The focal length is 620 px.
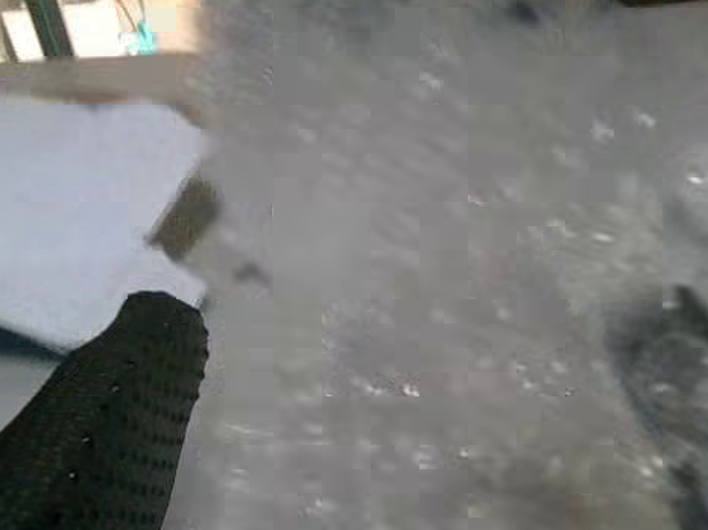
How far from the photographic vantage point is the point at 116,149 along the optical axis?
0.253m

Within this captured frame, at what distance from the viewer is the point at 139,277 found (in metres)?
0.203

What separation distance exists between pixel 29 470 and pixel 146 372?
19 mm

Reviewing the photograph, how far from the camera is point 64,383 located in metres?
0.070

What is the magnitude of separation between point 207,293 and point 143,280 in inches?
0.82

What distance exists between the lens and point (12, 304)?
186 mm

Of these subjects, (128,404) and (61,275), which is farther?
(61,275)

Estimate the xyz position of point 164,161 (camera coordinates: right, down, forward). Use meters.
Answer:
(-0.076, -0.042, 0.249)

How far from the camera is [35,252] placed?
0.203 meters

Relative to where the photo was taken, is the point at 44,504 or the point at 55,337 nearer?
the point at 44,504

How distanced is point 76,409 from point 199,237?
17.5 cm

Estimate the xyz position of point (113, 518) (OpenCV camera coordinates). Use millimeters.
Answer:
(-27, 28, 69)

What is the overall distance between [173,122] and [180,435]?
20.7 cm

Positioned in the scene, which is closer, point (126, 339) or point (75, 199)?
point (126, 339)

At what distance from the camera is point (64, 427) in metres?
0.066

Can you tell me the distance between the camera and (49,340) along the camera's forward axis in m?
0.180

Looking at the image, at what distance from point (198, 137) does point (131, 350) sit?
19.8cm

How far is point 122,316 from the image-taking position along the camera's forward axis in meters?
0.083

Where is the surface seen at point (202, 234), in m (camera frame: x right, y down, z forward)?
(-0.058, -0.012, 0.239)

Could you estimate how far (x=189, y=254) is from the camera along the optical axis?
0.750 feet

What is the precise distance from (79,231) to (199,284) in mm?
48
